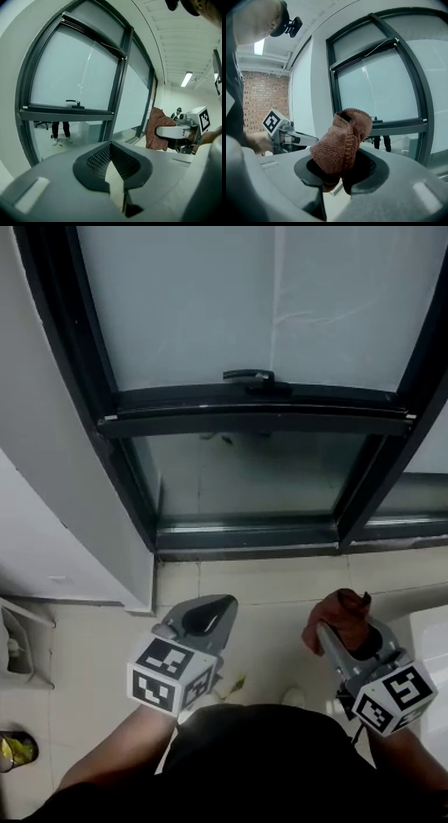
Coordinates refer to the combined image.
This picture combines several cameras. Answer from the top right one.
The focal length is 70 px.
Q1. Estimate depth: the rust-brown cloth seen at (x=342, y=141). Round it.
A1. 7 cm

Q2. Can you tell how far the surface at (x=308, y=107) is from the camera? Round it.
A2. 68 cm

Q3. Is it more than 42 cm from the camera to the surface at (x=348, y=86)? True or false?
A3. true

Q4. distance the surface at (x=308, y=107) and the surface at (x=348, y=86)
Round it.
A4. 53 cm

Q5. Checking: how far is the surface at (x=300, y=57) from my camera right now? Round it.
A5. 98 cm

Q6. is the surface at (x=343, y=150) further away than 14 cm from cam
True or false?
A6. false

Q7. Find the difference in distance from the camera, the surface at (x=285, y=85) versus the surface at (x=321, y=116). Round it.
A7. 81 cm

